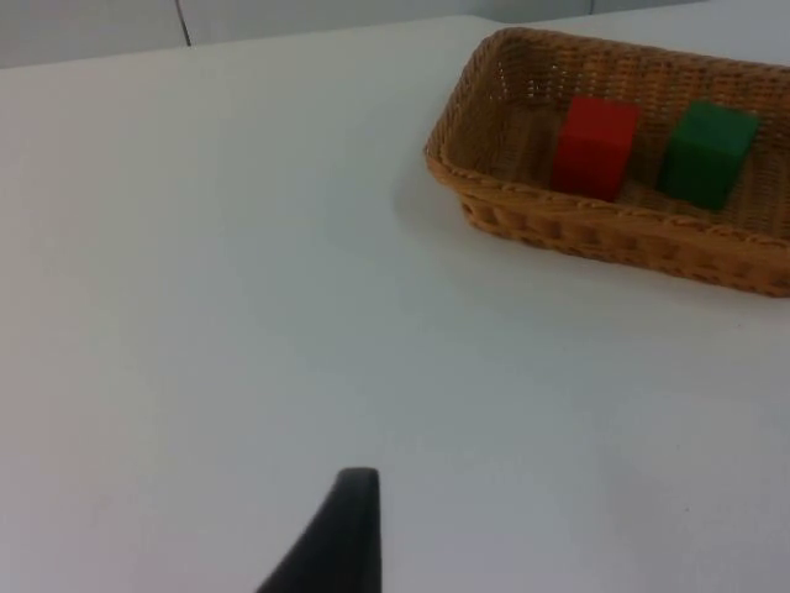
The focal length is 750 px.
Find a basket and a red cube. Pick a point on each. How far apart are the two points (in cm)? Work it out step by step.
Basket: pixel (580, 229), depth ≈ 49.7 cm
Red cube: pixel (596, 145), depth ≈ 51.7 cm
Offset across the image ≈ 6.1 cm
Depth offset = 51.7 - 49.7 = 2.0 cm
Distance = √(offset across the image² + depth offset²) = √(6.1² + 2.0²) = 6.4 cm
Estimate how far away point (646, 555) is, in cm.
39.6
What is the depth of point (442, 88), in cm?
66.6
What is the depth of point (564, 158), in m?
0.533
